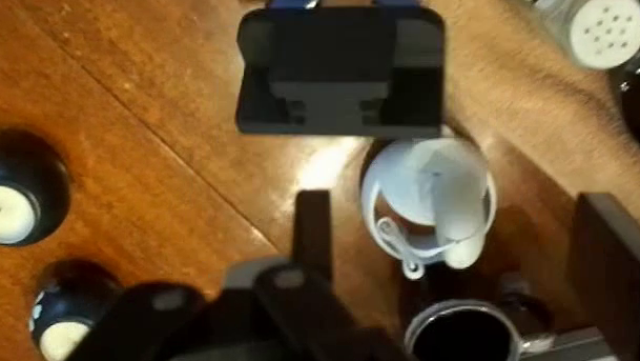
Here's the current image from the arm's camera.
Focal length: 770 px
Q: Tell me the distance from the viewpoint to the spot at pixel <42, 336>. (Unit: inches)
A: 20.8 inches.
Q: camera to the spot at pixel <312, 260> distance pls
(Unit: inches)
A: 5.3 inches.
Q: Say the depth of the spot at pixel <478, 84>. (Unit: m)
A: 0.514 metres.
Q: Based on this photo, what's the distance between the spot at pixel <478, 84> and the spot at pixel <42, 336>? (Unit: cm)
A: 34.2 centimetres.
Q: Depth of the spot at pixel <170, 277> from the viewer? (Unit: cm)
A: 57.2 centimetres.
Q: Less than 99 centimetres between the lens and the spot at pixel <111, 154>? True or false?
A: True.
